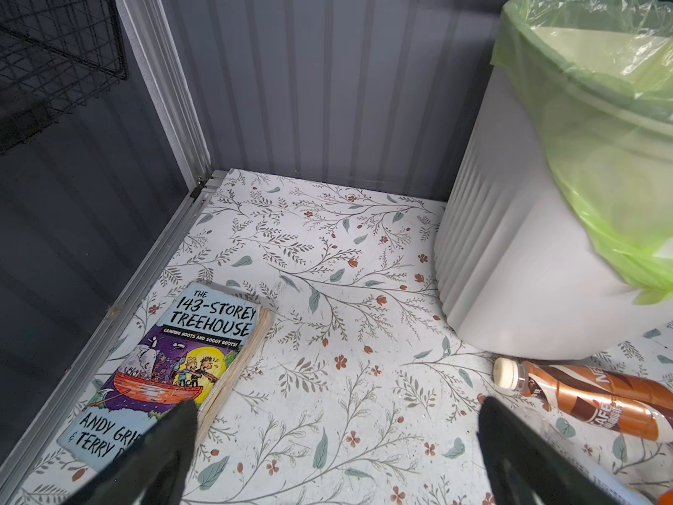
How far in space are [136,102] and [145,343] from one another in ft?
1.13

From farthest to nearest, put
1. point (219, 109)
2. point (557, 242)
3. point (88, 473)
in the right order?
point (219, 109) → point (88, 473) → point (557, 242)

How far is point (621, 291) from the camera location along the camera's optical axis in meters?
0.22

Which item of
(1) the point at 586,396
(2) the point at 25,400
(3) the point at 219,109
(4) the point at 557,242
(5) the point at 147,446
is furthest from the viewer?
(3) the point at 219,109

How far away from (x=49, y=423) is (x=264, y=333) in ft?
0.81

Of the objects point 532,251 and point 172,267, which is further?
point 172,267

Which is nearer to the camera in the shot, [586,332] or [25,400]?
[586,332]

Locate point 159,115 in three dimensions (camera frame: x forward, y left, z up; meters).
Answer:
(0.492, 0.309, 0.222)

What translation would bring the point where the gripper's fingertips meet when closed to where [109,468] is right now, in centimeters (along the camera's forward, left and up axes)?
(-2.8, 5.2, 0.4)

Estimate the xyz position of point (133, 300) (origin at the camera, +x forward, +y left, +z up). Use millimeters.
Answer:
(419, 302, -67)

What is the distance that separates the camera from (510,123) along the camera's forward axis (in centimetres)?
23.5

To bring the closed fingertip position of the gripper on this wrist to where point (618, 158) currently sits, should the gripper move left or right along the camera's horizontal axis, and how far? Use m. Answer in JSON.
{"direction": "right", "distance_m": 0.155}

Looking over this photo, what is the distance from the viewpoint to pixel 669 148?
0.14 metres

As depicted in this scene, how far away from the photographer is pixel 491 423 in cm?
8.7

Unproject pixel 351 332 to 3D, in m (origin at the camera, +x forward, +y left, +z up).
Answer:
(0.384, -0.021, -0.102)

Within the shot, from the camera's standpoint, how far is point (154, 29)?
42.4 cm

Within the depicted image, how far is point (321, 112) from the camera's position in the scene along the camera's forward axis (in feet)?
1.63

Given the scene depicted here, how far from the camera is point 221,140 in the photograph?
56.6 cm

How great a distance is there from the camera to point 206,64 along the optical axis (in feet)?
1.53

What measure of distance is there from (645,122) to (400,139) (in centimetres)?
39.7

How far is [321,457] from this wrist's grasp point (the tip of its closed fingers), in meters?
0.26

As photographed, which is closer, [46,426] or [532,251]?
[532,251]

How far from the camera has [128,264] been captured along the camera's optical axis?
18.23 inches

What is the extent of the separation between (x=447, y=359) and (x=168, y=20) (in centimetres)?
61.0

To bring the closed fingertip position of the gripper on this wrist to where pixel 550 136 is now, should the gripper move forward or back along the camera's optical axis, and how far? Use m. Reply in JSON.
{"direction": "forward", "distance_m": 0.090}

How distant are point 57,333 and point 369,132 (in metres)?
0.53

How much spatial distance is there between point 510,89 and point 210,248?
430 mm
